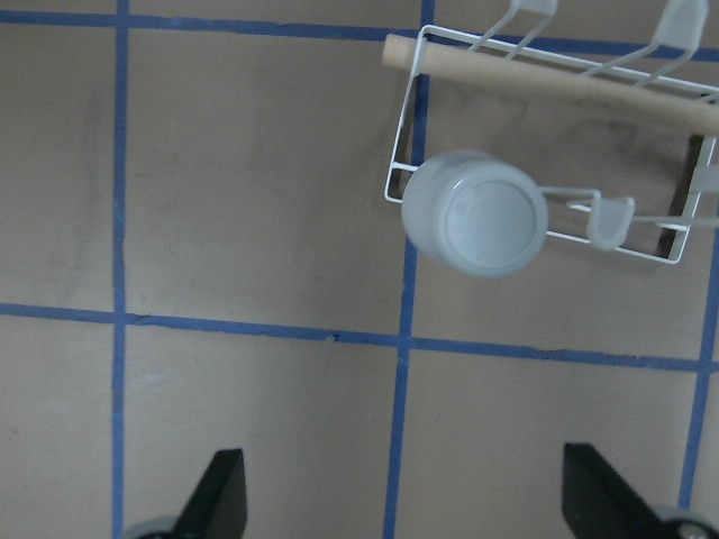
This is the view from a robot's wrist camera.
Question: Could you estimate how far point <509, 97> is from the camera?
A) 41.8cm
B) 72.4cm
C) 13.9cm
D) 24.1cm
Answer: A) 41.8cm

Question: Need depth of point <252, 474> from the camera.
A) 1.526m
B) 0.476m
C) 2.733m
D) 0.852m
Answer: B) 0.476m

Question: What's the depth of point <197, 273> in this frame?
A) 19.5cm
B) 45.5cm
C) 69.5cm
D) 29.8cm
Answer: B) 45.5cm

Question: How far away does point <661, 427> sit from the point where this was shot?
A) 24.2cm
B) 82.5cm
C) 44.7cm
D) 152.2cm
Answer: C) 44.7cm

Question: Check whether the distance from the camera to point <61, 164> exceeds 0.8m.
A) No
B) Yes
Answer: A) No

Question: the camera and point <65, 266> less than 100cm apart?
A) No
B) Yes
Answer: B) Yes

